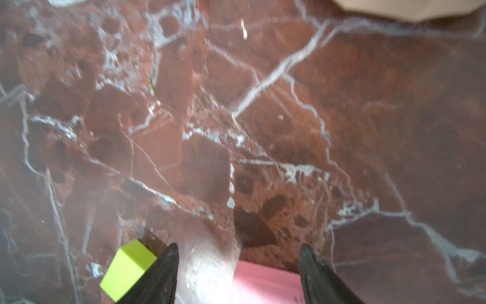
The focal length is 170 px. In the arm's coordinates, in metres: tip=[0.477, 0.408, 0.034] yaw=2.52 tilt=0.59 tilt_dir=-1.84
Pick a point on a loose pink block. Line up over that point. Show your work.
Loose pink block: pixel (265, 279)
Going straight down, the gripper lands at: (242, 236)
Error right in the picture ~ 0.015 m
Error up in the picture ~ -0.016 m
Picture right, in the arm's axes = (cos(yaw), sin(yaw)) = (cos(2.52), sin(2.52)) = (-0.813, 0.582)
Picture up, in the arm's axes = (-sin(yaw), cos(yaw)) = (-0.582, -0.813)
Move = error right * picture right + error up * picture up = 0.015 * (-0.813, 0.582) + (-0.016) * (-0.582, -0.813) = (-0.003, 0.022) m
New position = tip + move = (0.477, 0.408) + (-0.003, 0.022) = (0.474, 0.430) m
Length of the move = sqrt((-0.003)**2 + 0.022**2) = 0.022 m
Lined up to begin with (within 0.02 m)? 0.022 >= 0.02, so no
